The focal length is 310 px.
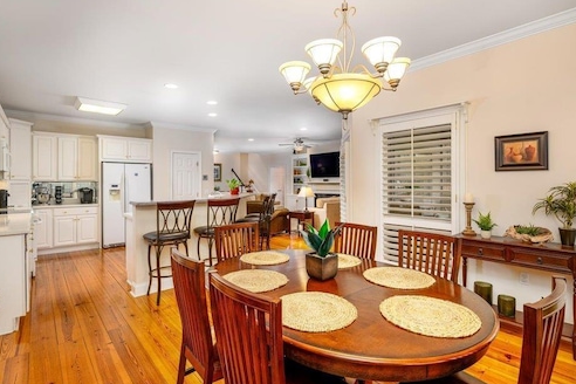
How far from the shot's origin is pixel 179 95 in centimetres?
444

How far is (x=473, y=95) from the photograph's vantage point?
299 cm

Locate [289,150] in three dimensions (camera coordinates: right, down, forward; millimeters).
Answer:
(66, -1598, 11727)

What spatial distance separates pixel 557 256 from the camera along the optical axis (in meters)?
2.34

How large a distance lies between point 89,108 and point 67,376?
402 centimetres

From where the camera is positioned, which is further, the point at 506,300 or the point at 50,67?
the point at 50,67

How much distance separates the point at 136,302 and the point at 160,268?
532mm

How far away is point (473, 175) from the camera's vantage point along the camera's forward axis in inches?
119

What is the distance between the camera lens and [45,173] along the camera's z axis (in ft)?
18.1

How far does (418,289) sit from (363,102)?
1.09 meters

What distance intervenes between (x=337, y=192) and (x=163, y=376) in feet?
27.9

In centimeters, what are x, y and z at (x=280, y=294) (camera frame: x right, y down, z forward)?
(-4, 52, 158)

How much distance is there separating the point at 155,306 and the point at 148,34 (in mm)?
2697

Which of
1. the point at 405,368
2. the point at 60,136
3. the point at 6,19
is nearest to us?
the point at 405,368

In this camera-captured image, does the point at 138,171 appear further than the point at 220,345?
Yes

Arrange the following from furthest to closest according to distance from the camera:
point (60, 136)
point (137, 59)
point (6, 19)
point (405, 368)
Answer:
point (60, 136)
point (137, 59)
point (6, 19)
point (405, 368)

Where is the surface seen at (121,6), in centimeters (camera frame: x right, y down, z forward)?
(-122, -136, 221)

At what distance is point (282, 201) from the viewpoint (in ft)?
40.9

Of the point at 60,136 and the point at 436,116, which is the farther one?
the point at 60,136

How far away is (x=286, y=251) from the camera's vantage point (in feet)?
8.17

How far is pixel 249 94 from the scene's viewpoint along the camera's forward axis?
14.5ft

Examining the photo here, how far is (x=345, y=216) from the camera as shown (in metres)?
4.25

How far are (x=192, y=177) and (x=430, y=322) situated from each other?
250 inches
